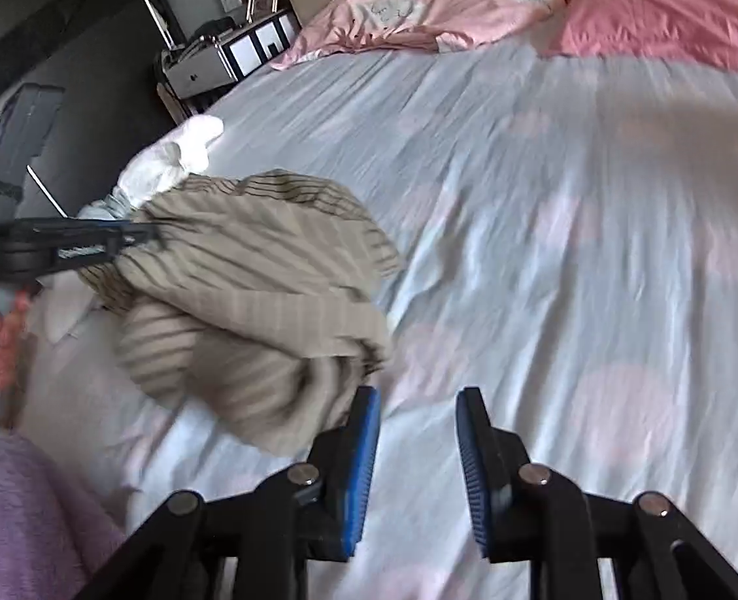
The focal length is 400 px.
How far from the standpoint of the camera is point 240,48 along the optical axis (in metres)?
1.140

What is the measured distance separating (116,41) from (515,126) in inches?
75.46

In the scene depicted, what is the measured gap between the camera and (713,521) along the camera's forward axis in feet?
0.479

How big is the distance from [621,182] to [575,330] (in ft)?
0.599

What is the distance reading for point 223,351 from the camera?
233 millimetres

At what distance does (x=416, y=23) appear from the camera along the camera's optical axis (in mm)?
787

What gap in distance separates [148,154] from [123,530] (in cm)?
69.4

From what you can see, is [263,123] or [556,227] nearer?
[556,227]

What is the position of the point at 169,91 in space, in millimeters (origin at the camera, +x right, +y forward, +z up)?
(-911, 1461, 903)

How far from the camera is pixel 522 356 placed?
26.9 centimetres

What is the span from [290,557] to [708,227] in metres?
0.393

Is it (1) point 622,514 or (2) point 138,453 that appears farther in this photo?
(2) point 138,453

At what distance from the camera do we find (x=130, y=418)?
1.194 feet

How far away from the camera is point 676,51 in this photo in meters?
0.455

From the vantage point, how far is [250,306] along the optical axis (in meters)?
0.225

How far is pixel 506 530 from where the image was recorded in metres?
0.061

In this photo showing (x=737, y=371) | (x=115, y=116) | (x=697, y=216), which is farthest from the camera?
(x=115, y=116)

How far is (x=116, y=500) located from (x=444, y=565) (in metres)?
0.314

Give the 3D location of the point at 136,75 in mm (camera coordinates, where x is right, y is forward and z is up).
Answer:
(-1146, 1477, 1043)

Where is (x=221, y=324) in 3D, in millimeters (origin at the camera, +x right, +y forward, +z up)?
(-86, 225, -14)

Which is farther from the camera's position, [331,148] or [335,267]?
[331,148]

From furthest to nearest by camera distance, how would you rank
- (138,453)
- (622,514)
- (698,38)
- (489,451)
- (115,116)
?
(115,116) → (698,38) → (138,453) → (489,451) → (622,514)

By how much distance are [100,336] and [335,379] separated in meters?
0.435
